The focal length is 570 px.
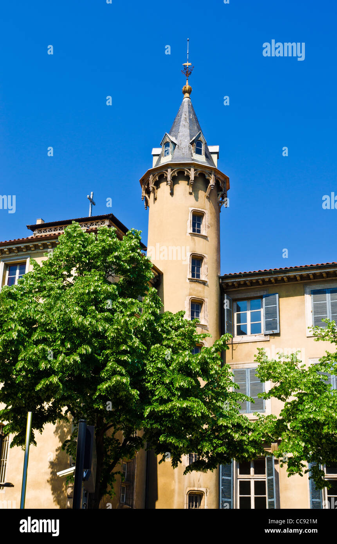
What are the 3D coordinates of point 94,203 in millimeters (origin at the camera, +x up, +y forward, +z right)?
(4195, 34562, -4541)

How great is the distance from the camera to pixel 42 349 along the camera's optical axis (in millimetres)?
18609

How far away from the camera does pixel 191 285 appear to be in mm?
31875

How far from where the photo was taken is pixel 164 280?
32219 millimetres

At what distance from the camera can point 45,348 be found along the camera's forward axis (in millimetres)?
18609

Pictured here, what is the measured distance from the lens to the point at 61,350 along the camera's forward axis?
1903cm

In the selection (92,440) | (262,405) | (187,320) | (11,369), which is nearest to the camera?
(92,440)

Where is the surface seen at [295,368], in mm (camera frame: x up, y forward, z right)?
(-3681, 21594, 4838)

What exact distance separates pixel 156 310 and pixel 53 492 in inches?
378

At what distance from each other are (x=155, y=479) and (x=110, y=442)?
737cm

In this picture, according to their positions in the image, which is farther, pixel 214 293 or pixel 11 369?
pixel 214 293

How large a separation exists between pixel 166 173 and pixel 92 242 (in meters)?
12.5

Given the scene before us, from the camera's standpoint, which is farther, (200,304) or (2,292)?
(200,304)

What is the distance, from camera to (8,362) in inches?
777

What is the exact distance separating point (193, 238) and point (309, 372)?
13.7m

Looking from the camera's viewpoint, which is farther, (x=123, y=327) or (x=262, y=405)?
(x=262, y=405)

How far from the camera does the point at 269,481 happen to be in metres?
28.1

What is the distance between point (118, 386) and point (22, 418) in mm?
4231

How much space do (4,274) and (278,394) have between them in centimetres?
1651

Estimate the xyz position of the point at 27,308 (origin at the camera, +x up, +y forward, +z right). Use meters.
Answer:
(-1.28, 19.62, -4.87)

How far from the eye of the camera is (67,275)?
23.2m

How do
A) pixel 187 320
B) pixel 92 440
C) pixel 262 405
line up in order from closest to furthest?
pixel 92 440
pixel 187 320
pixel 262 405

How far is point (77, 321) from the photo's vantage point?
62.6 ft
